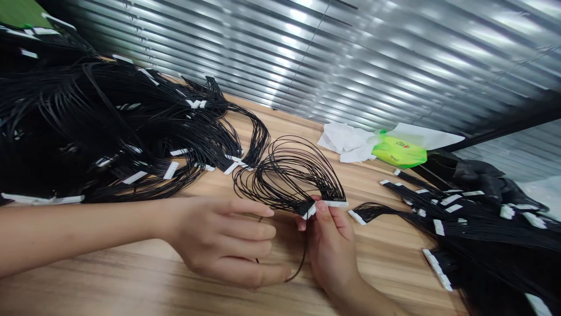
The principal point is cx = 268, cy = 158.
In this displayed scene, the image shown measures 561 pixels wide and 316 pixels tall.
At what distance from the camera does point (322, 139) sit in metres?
0.38

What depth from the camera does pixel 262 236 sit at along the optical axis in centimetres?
10.9

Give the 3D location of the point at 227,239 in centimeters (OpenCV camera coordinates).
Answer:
(-3.2, 8.4, 10.7)

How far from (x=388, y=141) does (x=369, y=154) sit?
0.294ft

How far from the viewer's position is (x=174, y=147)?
22.2 centimetres

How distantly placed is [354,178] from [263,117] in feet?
0.99

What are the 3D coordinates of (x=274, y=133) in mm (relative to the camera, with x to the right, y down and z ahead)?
(11, -77, 341)

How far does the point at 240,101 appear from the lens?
401mm

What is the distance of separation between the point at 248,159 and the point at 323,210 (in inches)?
6.32

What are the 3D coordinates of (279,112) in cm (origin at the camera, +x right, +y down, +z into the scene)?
(2.8, -17.2, 40.3)

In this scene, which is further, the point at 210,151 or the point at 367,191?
the point at 367,191

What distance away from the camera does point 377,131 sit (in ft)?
1.26

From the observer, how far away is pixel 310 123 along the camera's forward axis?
40.9 centimetres

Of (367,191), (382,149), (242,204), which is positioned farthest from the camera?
(382,149)

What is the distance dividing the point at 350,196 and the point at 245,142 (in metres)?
0.26

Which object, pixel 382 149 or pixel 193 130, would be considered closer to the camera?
pixel 193 130

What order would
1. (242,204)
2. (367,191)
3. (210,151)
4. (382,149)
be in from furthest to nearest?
(382,149)
(367,191)
(210,151)
(242,204)

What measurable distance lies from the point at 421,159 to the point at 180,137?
0.55 meters

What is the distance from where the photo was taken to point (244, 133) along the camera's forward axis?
0.31 m

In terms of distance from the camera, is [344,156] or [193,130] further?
[344,156]

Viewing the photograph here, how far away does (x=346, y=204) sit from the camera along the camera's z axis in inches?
6.84

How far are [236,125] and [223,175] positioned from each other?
6.55 inches

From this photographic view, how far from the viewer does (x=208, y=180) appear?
223 millimetres
